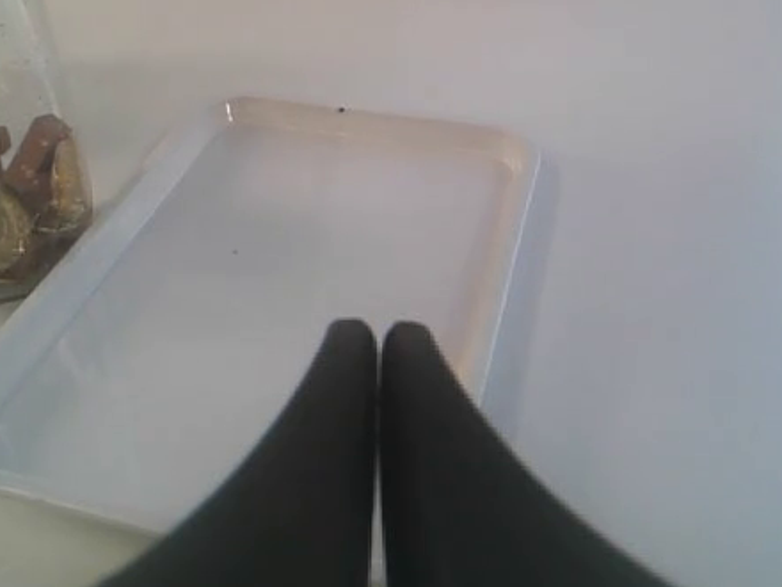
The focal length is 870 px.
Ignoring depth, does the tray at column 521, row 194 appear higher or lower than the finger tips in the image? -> higher
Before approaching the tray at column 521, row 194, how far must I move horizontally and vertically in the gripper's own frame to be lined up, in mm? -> right by 66 millimetres, down by 60 millimetres
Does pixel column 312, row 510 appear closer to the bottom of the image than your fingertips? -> yes
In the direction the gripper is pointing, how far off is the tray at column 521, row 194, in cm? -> 23.8 centimetres
